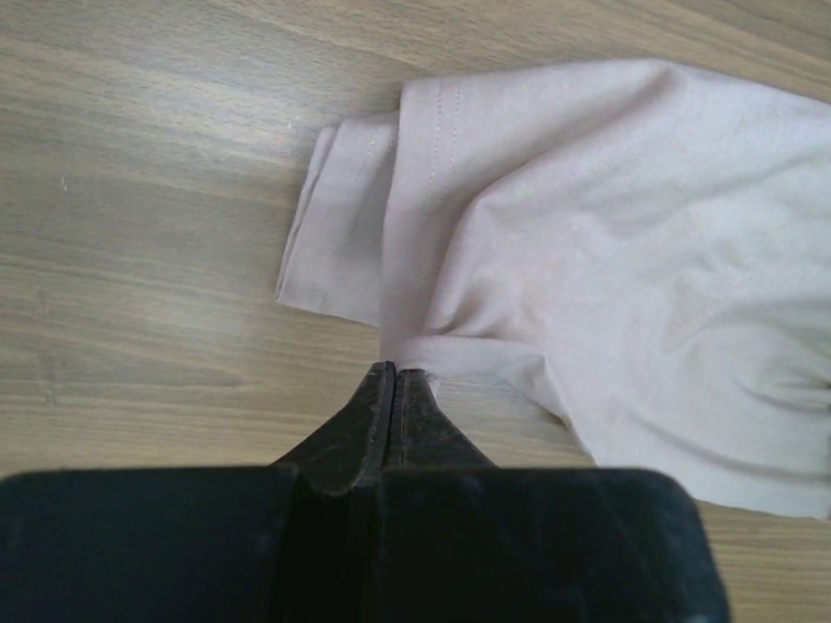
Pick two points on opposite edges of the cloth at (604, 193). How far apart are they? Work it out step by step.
Real size ≈ 15.7 cm
Opposite edges: (550, 410), (638, 60)
Size in the image = √((638 − 550)² + (410 − 60)²) = 361 px
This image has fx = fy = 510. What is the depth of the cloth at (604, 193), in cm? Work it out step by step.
Distance from the camera = focal length × real size ÷ size in the image = 510 × 15.7 ÷ 361 = 22.2 cm
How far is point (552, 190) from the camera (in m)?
0.210
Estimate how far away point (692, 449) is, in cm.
27.6
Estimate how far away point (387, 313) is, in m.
0.219
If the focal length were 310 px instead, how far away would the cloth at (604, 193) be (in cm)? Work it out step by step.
Distance from the camera = focal length × real size ÷ size in the image = 310 × 15.7 ÷ 361 = 13.5 cm
